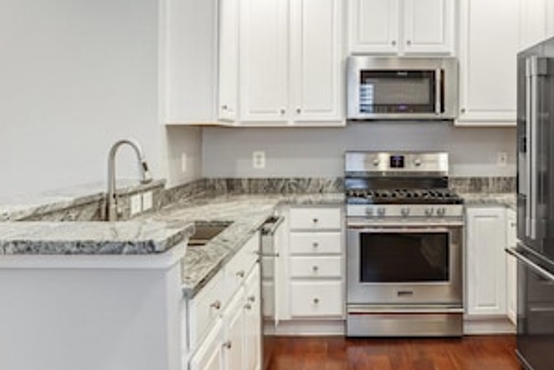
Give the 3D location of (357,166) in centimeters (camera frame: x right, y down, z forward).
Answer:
(59, -14, 423)

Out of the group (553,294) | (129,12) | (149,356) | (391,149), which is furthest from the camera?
(391,149)

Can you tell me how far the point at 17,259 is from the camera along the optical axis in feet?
4.89

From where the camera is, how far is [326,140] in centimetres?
434

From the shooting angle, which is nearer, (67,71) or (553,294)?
(553,294)

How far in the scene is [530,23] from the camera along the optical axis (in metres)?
3.78

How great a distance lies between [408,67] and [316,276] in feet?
4.90

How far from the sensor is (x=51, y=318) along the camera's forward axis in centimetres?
151

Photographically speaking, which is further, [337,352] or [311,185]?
[311,185]

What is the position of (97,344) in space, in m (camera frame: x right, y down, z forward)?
(-0.42, 0.38, 1.51)

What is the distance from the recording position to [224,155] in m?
4.44

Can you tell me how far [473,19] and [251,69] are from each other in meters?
1.54

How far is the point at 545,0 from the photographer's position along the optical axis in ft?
12.1

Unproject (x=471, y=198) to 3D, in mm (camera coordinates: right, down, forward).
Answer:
(1305, 84, 3864)

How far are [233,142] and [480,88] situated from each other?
1814mm

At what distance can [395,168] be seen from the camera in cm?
421

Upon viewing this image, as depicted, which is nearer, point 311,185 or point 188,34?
point 188,34

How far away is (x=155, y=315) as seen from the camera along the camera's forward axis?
1485 mm

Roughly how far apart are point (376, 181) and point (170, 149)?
148 cm

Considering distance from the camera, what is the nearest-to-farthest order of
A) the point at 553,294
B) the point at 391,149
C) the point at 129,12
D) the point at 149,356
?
1. the point at 149,356
2. the point at 553,294
3. the point at 129,12
4. the point at 391,149

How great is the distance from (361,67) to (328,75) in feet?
0.80

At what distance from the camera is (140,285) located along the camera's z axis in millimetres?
1482

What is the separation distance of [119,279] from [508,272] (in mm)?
2886
